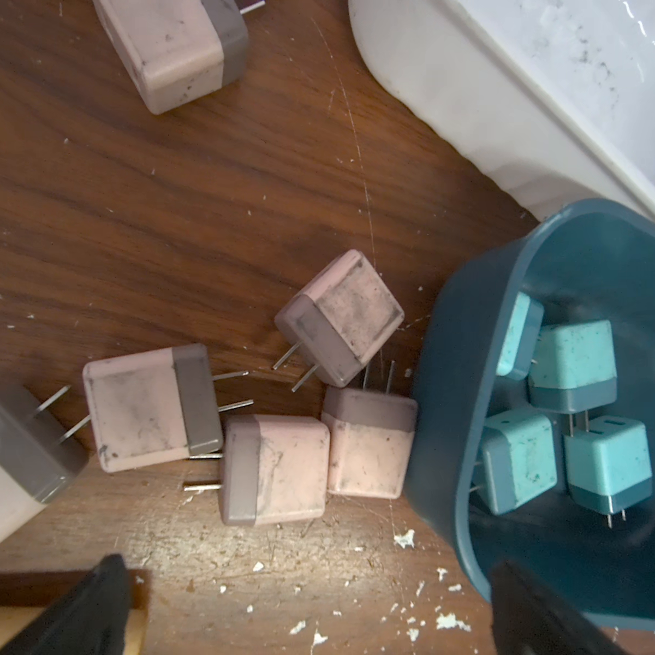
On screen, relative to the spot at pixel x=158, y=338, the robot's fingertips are lower.
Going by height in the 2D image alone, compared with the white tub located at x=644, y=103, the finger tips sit lower.
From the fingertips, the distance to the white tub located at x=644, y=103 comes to 322 mm.
